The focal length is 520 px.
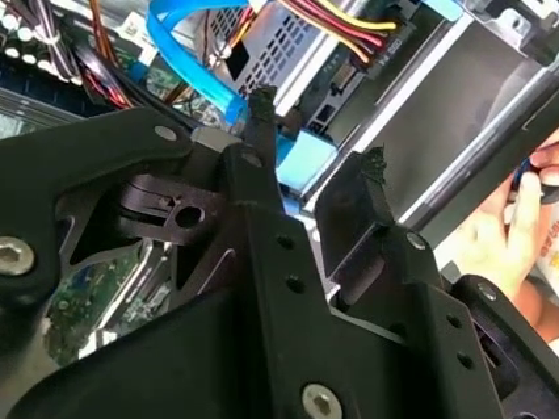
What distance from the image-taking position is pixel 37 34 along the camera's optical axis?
23.2 cm

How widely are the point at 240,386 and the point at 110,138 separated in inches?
2.05

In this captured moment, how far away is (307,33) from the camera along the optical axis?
212mm

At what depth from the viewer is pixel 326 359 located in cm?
7.1

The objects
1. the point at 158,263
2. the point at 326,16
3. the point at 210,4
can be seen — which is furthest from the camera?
the point at 158,263

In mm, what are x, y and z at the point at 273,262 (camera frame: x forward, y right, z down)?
(84, -1, 8)

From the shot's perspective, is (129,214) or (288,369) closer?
(288,369)

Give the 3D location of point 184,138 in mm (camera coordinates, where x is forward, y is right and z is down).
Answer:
(109, -20, -15)

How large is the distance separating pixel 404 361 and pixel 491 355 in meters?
0.032

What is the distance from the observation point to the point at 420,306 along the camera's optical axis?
0.095m

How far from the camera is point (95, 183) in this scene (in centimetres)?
8.6

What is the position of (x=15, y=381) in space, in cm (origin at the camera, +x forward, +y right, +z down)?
(6.4, -3.3, 2.1)

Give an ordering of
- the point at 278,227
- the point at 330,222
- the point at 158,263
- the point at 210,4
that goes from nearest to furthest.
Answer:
the point at 278,227 < the point at 330,222 < the point at 210,4 < the point at 158,263

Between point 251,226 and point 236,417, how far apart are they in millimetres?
33

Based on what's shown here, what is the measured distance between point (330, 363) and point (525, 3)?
6.61 inches

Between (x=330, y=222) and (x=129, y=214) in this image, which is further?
(x=330, y=222)

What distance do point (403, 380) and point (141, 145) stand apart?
62 mm

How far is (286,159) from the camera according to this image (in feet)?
0.709

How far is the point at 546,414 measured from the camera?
0.096m

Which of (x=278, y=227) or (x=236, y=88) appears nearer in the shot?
(x=278, y=227)

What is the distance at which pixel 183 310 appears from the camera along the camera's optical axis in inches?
3.01

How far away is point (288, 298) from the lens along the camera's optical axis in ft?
0.256

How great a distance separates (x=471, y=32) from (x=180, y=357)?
0.832 feet
